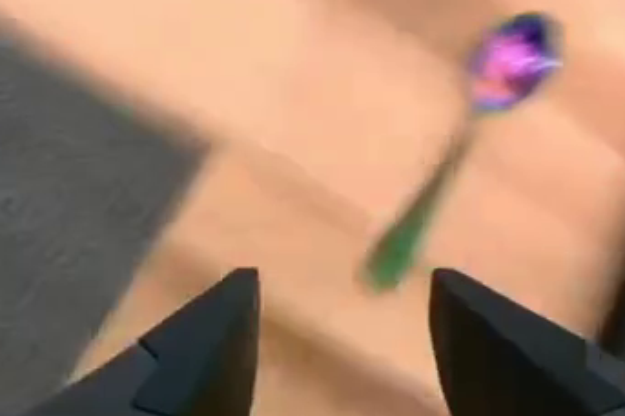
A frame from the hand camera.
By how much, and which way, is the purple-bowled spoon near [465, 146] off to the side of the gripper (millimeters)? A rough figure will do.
58 mm right
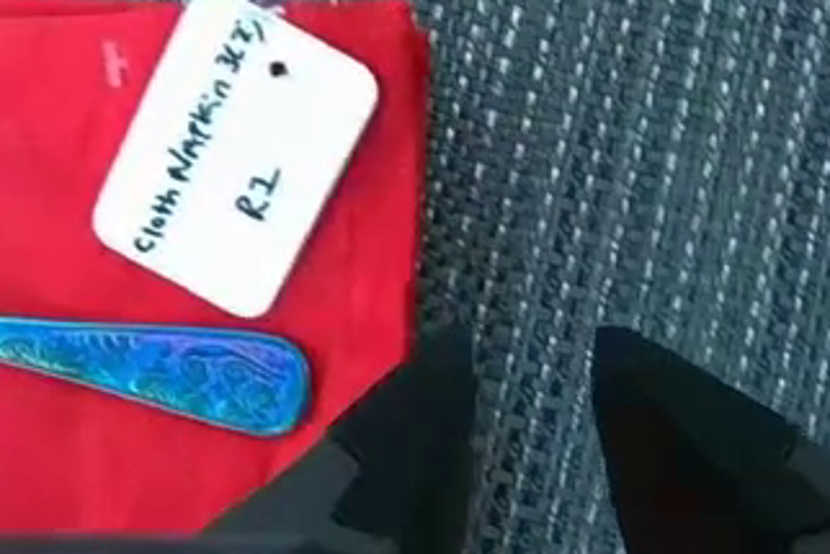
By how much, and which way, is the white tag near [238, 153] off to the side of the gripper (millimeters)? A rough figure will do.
48 mm left
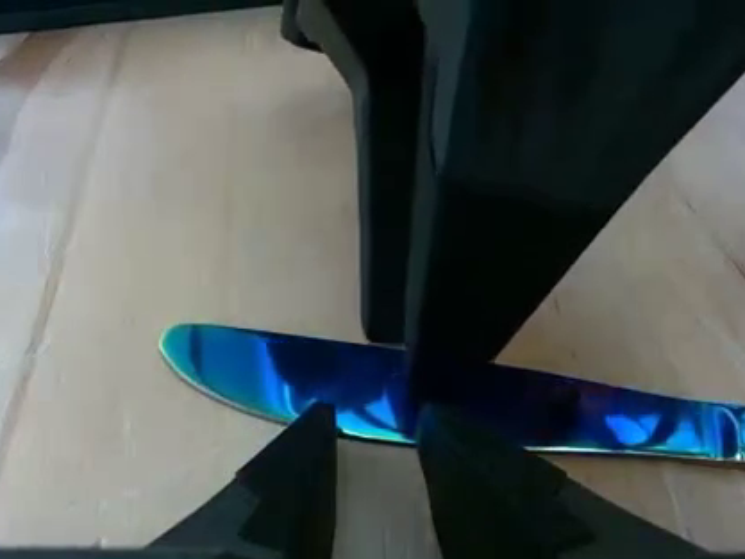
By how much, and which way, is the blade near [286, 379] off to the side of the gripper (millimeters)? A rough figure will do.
19 mm left
